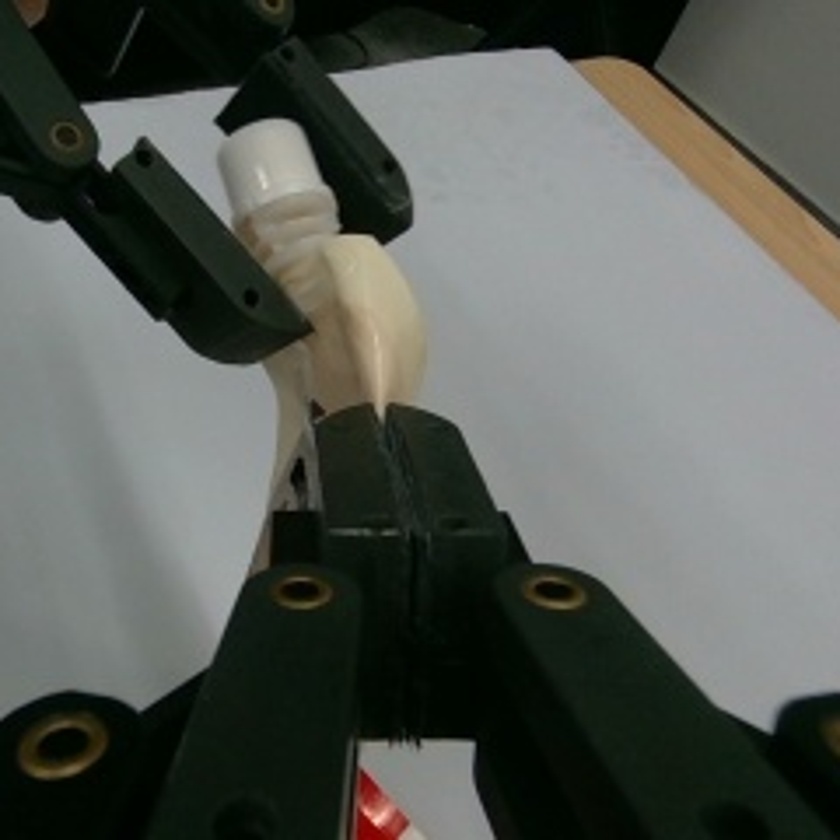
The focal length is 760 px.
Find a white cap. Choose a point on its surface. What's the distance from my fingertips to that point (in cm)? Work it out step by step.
Where the fingertips would meet: pixel (373, 463), depth: about 11.2 cm
White cap: pixel (267, 159), depth: about 12.2 cm
Forward = object depth - fingertip depth = 12.2 - 11.2 = 1.0 cm
Right of the fingertips: about -1.6 cm
Down from the fingertips: about -4.8 cm
Total distance = sqrt(forward^2 + right^2 + down^2) = sqrt(1.0^2 + (-1.6)^2 + (-4.8)^2) = 5.2 cm
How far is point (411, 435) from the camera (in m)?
0.094
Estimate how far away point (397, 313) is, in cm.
10.4
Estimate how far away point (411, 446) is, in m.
0.092
